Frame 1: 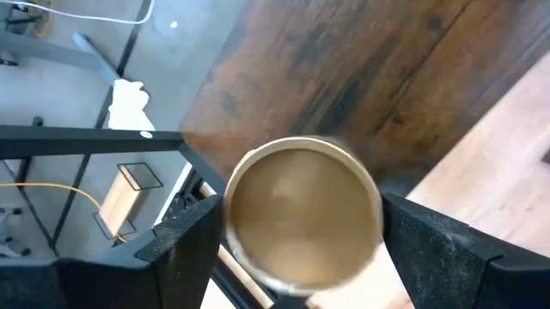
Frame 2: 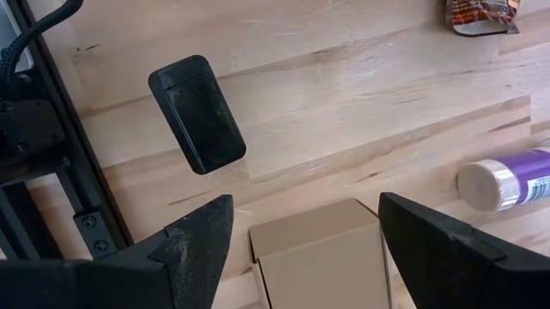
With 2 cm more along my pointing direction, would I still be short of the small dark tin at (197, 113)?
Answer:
Yes
